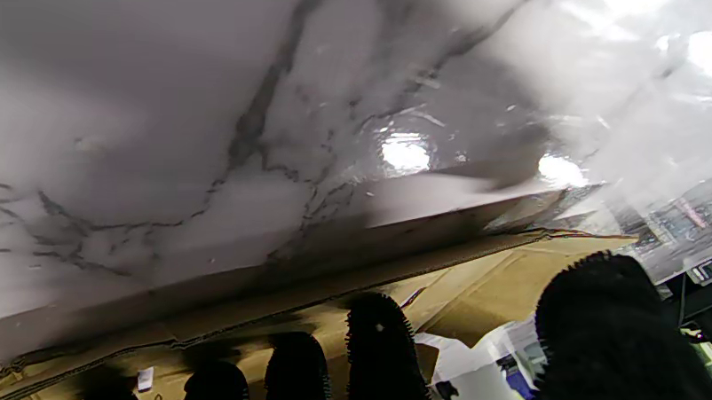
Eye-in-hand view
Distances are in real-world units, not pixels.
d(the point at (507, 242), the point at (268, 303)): 3.4 in
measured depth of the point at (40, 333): 3.7 in
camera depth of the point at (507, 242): 6.5 in
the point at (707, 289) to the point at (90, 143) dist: 37.3 in
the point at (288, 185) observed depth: 3.4 in
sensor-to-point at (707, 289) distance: 32.0 in
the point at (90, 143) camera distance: 2.3 in
